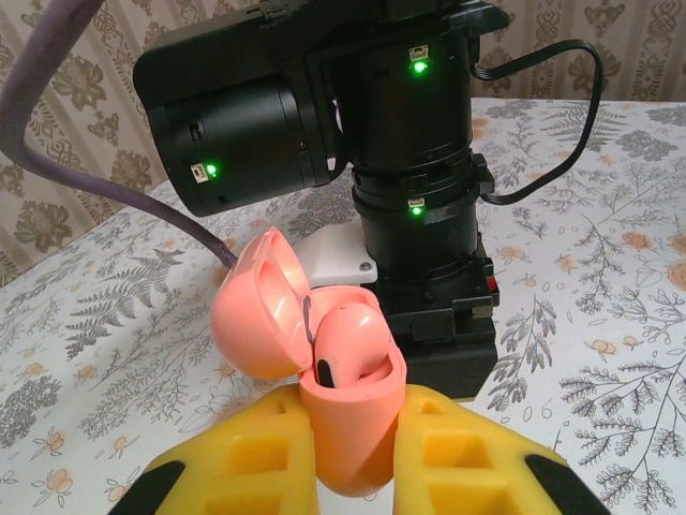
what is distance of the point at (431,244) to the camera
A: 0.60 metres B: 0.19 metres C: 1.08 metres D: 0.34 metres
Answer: B
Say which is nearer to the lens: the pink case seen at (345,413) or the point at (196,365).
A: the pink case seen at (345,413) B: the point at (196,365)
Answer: A
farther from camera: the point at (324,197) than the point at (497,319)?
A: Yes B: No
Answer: A
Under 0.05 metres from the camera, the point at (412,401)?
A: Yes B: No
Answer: B
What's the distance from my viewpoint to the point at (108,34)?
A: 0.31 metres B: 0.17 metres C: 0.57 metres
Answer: C
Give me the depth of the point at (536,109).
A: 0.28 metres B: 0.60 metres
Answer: B
